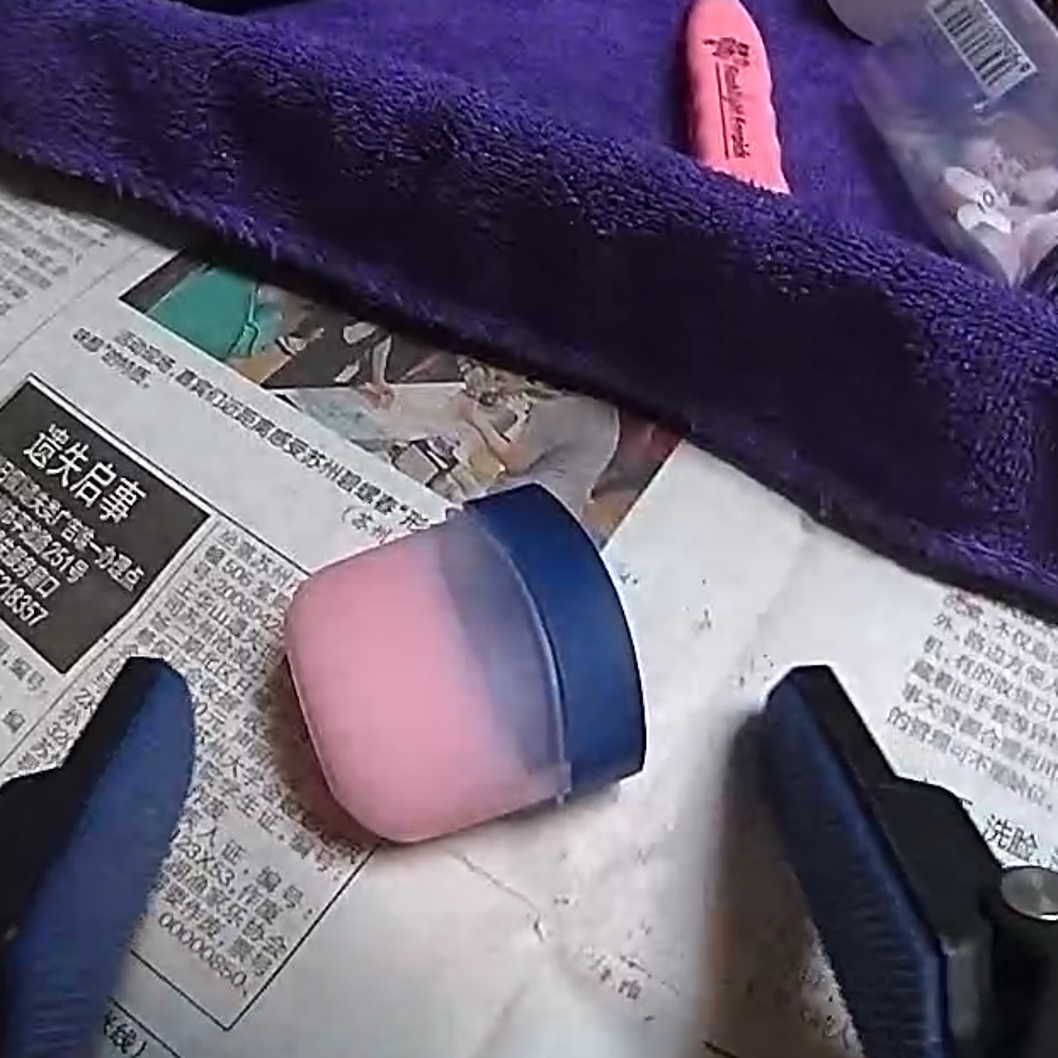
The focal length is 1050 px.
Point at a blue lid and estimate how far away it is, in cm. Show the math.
Location: (546, 546)
Edge pixels: (515, 487), (623, 775)
Size in the image = sqrt((623 - 515)^2 + (775 - 487)^2) = 308 px
Physical size ≈ 3.5 cm
Distance = focal length * physical size / size in the image = 1050 * 3.5 / 308 = 11.9 cm
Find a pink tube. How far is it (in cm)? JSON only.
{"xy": [727, 63], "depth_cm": 18.3}
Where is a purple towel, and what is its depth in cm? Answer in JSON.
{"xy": [453, 140], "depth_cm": 13.9}
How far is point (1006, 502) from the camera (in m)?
0.12
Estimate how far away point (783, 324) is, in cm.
13.0
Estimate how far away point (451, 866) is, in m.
0.11
